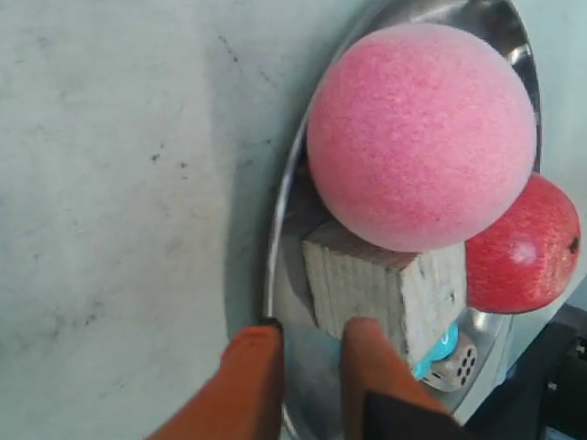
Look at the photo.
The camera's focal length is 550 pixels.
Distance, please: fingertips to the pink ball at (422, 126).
7.5 cm
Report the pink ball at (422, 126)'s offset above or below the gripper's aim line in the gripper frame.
3.9 cm up
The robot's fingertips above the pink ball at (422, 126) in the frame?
no
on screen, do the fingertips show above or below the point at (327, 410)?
above
